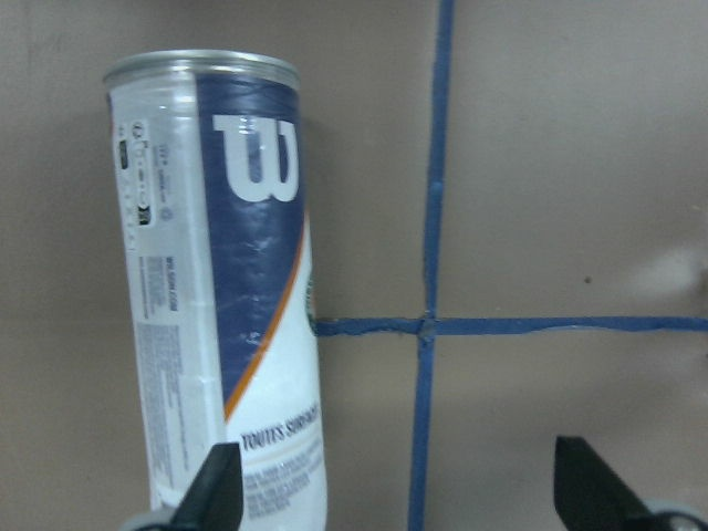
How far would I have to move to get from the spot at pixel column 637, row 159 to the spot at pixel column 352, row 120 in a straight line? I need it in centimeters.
18.5 centimeters
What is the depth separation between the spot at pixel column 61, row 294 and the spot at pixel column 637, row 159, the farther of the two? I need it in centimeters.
8.3 centimeters
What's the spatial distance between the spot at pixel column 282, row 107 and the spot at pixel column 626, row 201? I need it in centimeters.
23.5 centimeters
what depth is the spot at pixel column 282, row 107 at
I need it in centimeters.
19.0 centimeters
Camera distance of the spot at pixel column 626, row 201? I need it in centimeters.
31.9 centimeters
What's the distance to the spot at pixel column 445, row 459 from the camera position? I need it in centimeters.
30.1 centimeters
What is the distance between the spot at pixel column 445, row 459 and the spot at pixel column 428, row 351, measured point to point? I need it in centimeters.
6.7 centimeters
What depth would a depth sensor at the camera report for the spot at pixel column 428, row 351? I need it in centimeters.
29.1 centimeters
